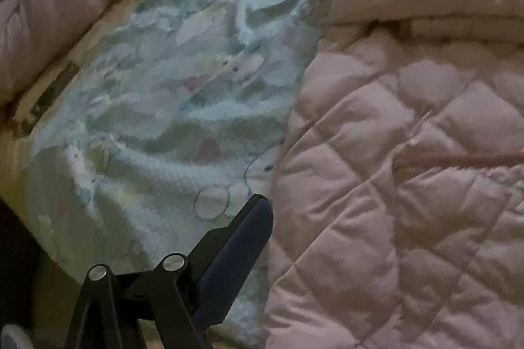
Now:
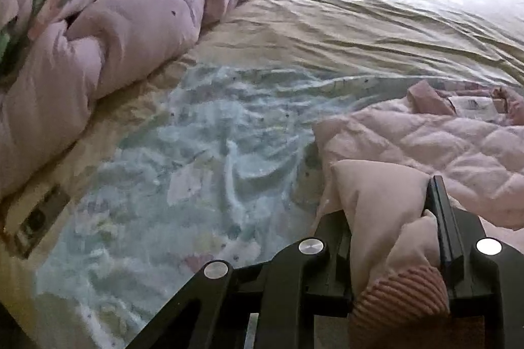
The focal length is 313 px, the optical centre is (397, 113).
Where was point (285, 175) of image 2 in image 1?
[297, 1]
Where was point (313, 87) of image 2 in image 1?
out of view
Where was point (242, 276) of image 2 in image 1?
on the gripper
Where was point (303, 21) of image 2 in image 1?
out of view
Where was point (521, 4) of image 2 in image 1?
out of view
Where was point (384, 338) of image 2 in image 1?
moved
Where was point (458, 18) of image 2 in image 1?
out of view
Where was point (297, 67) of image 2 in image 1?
out of view
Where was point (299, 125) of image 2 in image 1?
out of view
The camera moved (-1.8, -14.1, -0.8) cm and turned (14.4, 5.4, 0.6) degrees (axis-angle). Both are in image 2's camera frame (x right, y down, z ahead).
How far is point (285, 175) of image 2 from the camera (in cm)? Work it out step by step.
Same point in image 1: (297, 1)
Lens distortion: too large to triangulate
Depth: about 42.8 cm
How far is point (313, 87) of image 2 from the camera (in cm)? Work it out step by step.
Same point in image 1: out of view, so can't triangulate
Depth: about 60.3 cm
